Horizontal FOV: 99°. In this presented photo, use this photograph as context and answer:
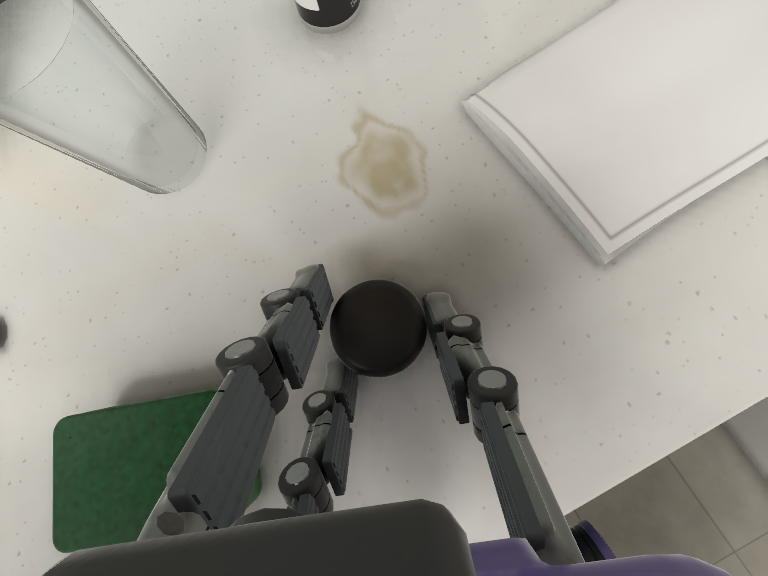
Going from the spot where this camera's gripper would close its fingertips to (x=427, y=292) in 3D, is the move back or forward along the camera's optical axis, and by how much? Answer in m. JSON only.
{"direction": "forward", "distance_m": 0.042}

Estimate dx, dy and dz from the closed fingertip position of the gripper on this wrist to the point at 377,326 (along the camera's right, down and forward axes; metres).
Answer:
(-0.003, -0.008, -0.003)

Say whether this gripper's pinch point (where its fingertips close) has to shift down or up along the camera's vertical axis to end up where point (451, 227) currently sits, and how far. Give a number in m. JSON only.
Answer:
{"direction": "up", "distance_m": 0.062}

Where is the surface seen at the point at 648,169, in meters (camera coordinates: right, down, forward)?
(0.147, -0.066, 0.181)

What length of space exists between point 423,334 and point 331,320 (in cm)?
4.3

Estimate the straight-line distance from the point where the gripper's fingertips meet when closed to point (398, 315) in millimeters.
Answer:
15

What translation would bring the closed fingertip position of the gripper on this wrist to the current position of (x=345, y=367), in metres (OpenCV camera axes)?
(-0.020, 0.016, 0.017)

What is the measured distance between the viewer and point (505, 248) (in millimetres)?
194

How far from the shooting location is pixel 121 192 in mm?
227

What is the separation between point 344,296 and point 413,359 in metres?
0.043

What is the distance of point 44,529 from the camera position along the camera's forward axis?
19.4 centimetres

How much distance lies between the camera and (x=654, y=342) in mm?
177

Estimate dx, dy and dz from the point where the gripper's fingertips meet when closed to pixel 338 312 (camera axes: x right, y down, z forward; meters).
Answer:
(-0.021, -0.014, 0.000)

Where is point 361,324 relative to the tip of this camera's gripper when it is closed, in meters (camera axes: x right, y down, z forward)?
(-0.010, -0.008, -0.003)

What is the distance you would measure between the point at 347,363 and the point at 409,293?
0.043 metres

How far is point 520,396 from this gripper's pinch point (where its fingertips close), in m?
0.087

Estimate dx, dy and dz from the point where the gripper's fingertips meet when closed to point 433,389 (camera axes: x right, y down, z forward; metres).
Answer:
(0.028, 0.032, 0.033)

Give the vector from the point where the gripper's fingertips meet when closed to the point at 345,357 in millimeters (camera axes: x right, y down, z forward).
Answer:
(-17, 6, -4)

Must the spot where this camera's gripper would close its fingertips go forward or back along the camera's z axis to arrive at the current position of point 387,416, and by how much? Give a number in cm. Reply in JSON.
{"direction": "forward", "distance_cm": 3.3}

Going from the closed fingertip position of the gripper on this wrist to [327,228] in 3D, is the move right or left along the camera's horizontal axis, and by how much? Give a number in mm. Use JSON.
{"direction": "left", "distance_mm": 36}
